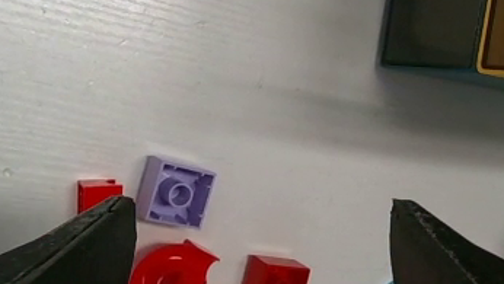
The purple lego sits on which side of the fingers, left or right? From the hand's current position, the purple lego is to the left.
If the gripper moves 21 cm in the direction it points, is it still short of the purple lego, or not? No
